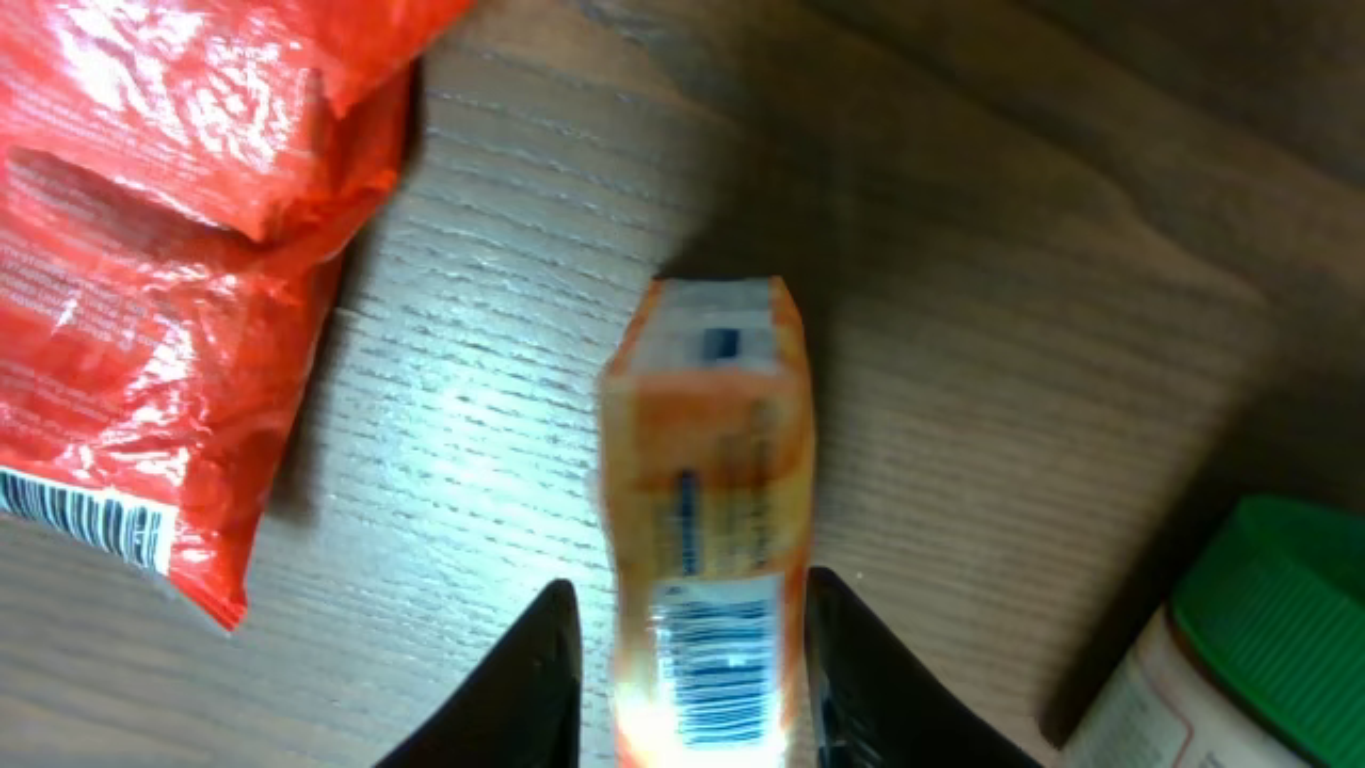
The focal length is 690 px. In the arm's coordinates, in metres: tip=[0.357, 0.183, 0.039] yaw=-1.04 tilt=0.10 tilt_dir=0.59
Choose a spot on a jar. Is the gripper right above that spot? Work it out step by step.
Jar: pixel (1233, 692)
Going straight down, the gripper lands at: (674, 635)
Offset right in the picture ≈ 0.090 m
Offset up in the picture ≈ -0.019 m
Picture right, in the arm's axes = (cos(yaw), sin(yaw)) = (cos(-1.04), sin(-1.04)) = (0.506, -0.862)
Picture up, in the arm's axes = (-sin(yaw), cos(yaw)) = (0.862, 0.506)
Move = offset right · picture right + offset up · picture up = 0.090 · (0.506, -0.862) + (-0.019) · (0.862, 0.506) = (0.029, -0.087) m
Target = tip + move = (0.357, 0.183) + (0.029, -0.087) = (0.386, 0.096) m
Distance to move = √(0.029² + (-0.087)²) = 0.092 m
Lined up (within 0.02 m)? 0.092 ≥ 0.02, so no
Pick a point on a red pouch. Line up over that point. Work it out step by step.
Red pouch: pixel (163, 312)
Going straight down, the gripper lands at: (674, 635)
Offset right in the picture ≈ -0.078 m
Offset up in the picture ≈ 0.040 m
Picture right, in the arm's axes = (cos(yaw), sin(yaw)) = (cos(-1.04), sin(-1.04)) = (0.506, -0.862)
Picture up, in the arm's axes = (-sin(yaw), cos(yaw)) = (0.862, 0.506)
Move = offset right · picture right + offset up · picture up = -0.078 · (0.506, -0.862) + 0.040 · (0.862, 0.506) = (-0.005, 0.087) m
Target = tip + move = (0.357, 0.183) + (-0.005, 0.087) = (0.352, 0.270) m
Distance to move = √((-0.005)² + 0.087²) = 0.087 m
Lined up before the move (within 0.02 m)? 0.087 ≥ 0.02, so no
